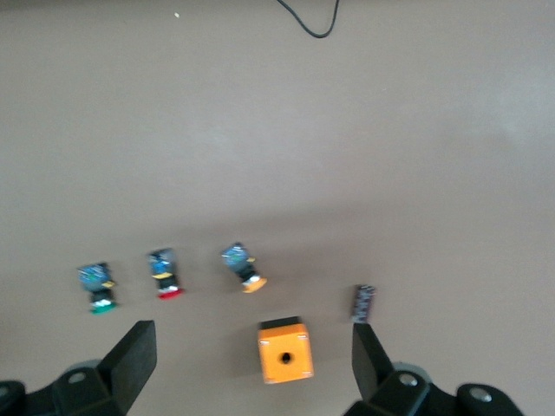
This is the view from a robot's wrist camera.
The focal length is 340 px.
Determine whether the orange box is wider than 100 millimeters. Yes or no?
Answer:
no
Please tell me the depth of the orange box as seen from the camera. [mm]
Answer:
529 millimeters
